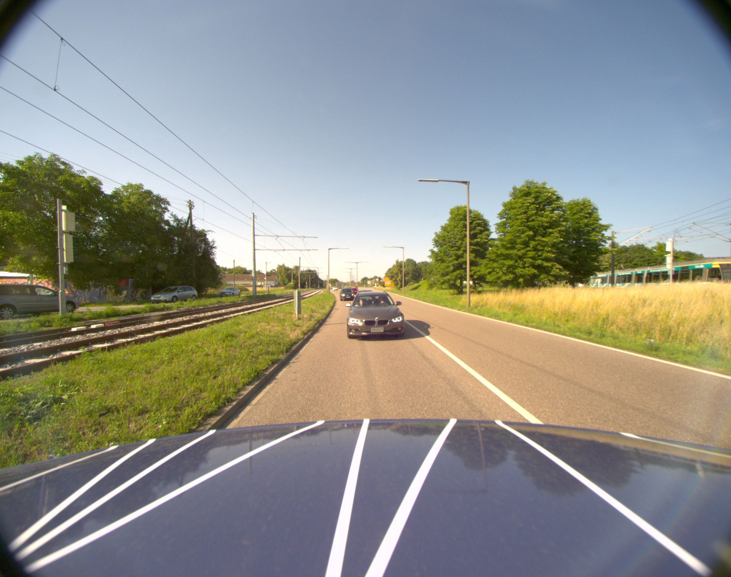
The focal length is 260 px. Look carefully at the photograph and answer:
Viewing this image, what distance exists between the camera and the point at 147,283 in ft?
89.1

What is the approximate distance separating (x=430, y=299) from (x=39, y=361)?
26.8m

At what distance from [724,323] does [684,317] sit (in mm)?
893

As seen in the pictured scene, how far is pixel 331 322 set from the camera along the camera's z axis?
43.0 ft

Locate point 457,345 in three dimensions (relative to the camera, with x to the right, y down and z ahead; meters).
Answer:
(2.58, 1.53, 7.30)

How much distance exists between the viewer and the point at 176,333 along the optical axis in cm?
893

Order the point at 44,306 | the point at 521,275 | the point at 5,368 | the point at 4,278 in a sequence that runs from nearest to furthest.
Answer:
the point at 5,368
the point at 44,306
the point at 521,275
the point at 4,278

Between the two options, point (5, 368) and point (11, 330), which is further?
point (11, 330)

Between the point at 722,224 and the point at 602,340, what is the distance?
35.0m

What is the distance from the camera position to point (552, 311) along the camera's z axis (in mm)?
10759

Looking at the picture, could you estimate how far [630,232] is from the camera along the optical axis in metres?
29.0

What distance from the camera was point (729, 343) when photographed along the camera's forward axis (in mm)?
5635

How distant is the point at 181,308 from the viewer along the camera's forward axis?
53.1 feet

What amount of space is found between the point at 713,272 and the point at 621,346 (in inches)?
1276

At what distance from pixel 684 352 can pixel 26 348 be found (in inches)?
631

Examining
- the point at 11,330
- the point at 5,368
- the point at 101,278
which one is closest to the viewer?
the point at 5,368

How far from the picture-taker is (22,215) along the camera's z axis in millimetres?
18948

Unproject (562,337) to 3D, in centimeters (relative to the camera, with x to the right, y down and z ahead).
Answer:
(599, 141, 785)

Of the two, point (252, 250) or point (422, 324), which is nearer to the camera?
point (422, 324)

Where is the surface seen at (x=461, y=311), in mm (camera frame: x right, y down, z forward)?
(6118, 1316, 16607)

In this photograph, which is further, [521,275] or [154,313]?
[521,275]

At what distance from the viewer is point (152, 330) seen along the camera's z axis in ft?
30.5

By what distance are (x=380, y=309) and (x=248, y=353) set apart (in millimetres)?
4427
